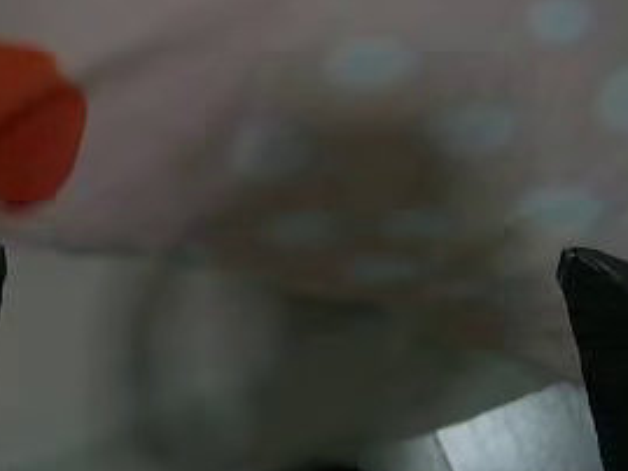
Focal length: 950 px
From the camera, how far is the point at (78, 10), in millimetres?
169 millimetres
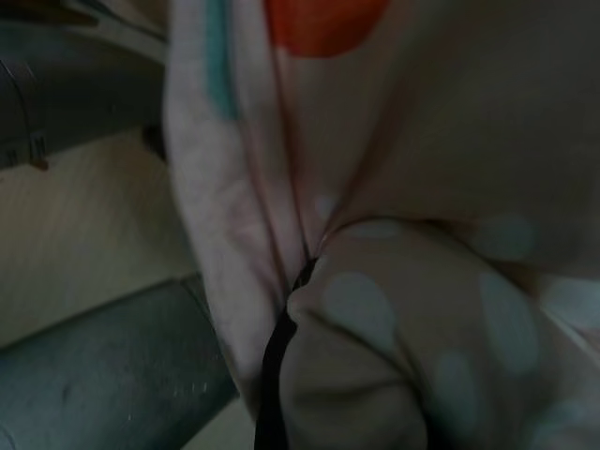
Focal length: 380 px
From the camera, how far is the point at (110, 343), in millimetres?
192 millimetres
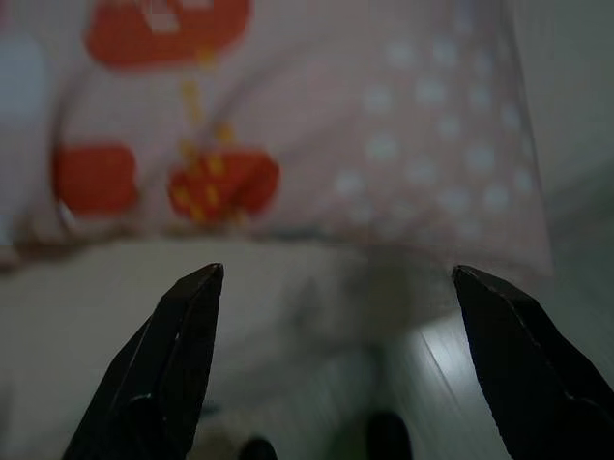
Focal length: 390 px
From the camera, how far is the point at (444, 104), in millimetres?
203 millimetres
